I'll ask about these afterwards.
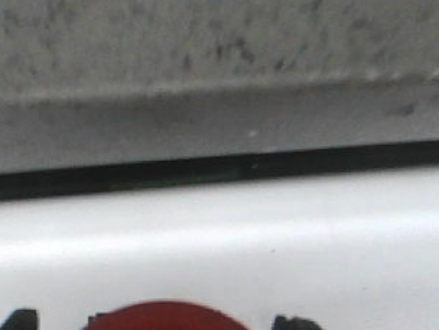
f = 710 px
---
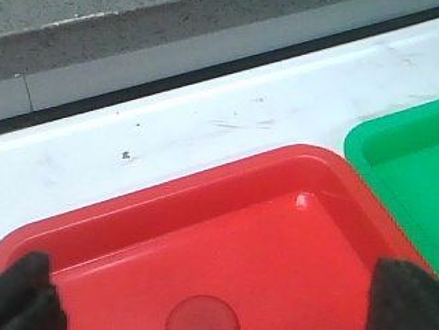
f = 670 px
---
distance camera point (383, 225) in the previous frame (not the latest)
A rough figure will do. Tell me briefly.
24cm or so.
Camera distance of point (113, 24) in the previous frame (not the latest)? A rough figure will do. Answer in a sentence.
I'd say 15cm.
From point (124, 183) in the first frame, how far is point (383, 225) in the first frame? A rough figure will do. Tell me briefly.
About 9cm apart.
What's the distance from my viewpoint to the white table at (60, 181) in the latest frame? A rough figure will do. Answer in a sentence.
I'd estimate 52cm.
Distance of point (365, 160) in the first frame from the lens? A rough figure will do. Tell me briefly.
25cm or so.
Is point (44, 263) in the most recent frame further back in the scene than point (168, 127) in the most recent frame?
nope
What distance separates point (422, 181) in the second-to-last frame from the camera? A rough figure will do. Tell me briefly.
Approximately 25cm.
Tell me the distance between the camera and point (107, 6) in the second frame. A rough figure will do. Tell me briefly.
Somewhere near 51cm.
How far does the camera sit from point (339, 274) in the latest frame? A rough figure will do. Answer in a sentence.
I'd estimate 46cm.
